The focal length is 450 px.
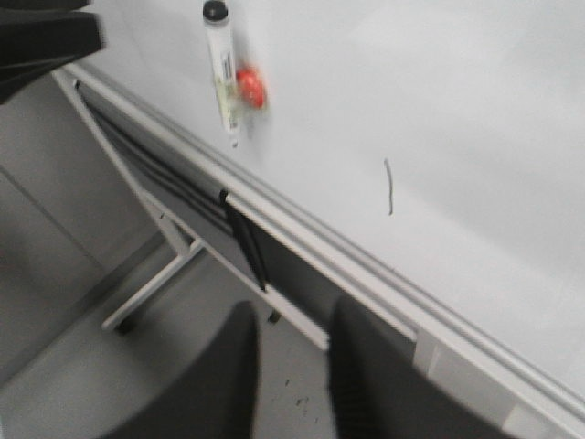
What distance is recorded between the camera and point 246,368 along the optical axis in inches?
3.36

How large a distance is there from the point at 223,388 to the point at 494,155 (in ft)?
0.58

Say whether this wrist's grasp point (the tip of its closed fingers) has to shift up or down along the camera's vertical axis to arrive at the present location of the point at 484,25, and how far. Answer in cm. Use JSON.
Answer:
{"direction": "up", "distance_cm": 10.1}

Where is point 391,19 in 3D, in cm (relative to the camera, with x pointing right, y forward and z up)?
(4.2, 19.7, 8.3)

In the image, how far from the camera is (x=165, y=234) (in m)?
1.24

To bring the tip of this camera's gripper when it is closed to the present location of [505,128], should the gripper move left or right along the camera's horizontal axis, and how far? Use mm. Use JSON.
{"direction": "right", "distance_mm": 89}

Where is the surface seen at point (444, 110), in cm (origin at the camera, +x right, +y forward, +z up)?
(6.9, 21.0, 4.7)

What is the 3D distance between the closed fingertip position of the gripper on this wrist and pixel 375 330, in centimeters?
2.9

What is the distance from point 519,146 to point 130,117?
0.55 m

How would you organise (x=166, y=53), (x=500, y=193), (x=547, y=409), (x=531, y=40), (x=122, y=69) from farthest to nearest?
(x=122, y=69)
(x=166, y=53)
(x=547, y=409)
(x=500, y=193)
(x=531, y=40)

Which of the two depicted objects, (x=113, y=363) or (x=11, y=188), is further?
(x=113, y=363)

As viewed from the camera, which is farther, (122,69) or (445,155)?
(122,69)

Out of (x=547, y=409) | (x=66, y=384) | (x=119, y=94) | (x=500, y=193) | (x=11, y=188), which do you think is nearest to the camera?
(x=500, y=193)

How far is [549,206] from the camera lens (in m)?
0.20

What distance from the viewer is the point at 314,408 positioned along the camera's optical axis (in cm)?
111.4

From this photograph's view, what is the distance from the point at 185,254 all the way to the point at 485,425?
1.34 meters

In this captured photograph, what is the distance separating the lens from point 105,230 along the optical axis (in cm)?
120.9

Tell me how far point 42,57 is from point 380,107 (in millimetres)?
181

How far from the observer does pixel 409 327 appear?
44.1 centimetres

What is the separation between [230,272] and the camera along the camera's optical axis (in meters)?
1.39

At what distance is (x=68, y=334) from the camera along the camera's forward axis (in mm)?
1348

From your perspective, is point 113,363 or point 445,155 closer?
point 445,155

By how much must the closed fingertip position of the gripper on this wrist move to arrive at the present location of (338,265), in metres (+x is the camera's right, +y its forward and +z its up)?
(0.041, 0.322, -0.023)

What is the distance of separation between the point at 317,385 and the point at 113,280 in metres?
0.68

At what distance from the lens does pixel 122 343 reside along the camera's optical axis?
1.31 meters

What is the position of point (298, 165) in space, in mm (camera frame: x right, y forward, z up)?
(2, 356, 35)

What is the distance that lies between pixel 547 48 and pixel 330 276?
0.37 metres
